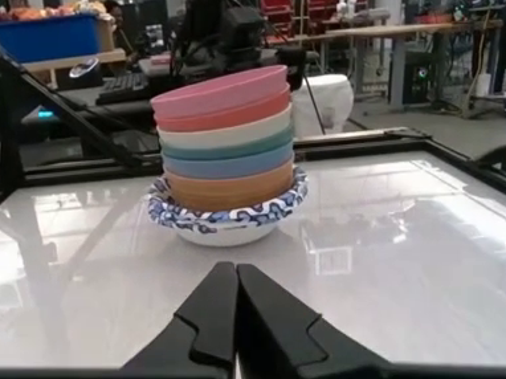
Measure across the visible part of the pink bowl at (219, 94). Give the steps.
Physical size ≈ 14.8 cm
Opposite edges: (153, 109), (285, 79)
Apparent size = sqrt((285 - 153)^2 + (109 - 79)^2) = 135 px
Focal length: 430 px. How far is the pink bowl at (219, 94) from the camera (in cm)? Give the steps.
Depth = focal length * physical size / apparent size = 430 * 14.8 / 135 = 47.1 cm
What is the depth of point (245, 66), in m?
0.581
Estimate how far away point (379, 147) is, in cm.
84.2
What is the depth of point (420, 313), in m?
0.366
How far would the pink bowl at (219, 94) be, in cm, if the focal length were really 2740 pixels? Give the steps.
Depth = focal length * physical size / apparent size = 2740 * 14.8 / 135 = 300.4 cm
